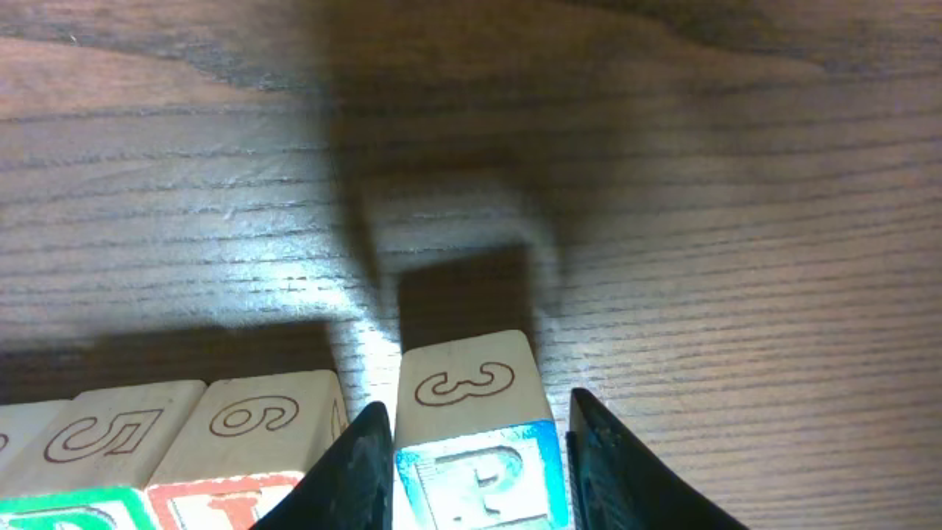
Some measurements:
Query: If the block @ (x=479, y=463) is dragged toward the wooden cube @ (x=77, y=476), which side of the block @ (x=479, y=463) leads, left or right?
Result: left
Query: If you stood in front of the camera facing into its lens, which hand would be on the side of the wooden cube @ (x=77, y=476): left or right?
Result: right
